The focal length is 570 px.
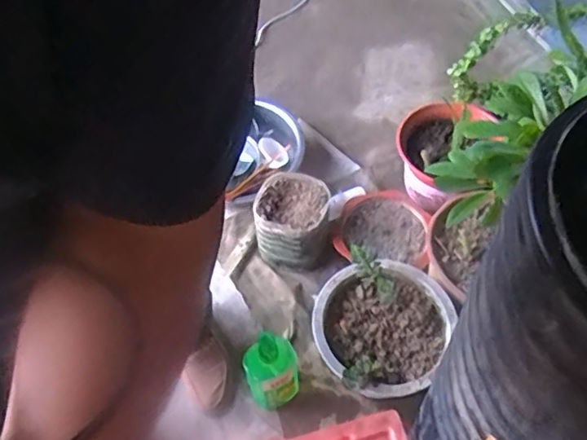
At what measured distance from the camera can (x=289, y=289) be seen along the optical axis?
4.137 feet

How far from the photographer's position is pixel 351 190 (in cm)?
138.4

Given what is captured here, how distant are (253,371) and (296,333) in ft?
0.72

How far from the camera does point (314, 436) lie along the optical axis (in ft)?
3.06

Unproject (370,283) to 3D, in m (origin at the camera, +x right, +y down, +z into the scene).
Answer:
(0.151, 0.125, 1.120)

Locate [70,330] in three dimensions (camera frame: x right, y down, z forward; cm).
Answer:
(-11.9, 5.9, 30.4)

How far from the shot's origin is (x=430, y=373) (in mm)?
1013

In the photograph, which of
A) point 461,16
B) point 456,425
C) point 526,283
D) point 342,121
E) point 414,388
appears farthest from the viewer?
point 461,16

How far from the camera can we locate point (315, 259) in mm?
1315

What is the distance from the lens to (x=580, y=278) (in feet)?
1.30

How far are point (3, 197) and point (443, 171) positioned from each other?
80.7 centimetres

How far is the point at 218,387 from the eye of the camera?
1.16 meters

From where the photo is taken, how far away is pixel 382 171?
142.1cm

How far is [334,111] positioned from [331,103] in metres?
0.03

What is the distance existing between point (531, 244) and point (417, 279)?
2.304 feet

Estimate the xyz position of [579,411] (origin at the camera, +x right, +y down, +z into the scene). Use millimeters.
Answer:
(218, 146, 436)

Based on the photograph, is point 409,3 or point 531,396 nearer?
point 531,396

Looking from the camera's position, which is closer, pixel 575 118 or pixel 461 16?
pixel 575 118

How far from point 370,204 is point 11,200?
104.9 cm

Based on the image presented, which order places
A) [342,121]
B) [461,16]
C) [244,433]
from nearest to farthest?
1. [244,433]
2. [342,121]
3. [461,16]

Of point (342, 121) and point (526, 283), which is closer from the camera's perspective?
point (526, 283)

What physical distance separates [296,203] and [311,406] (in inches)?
16.52

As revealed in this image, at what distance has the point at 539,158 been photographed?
1.481 ft
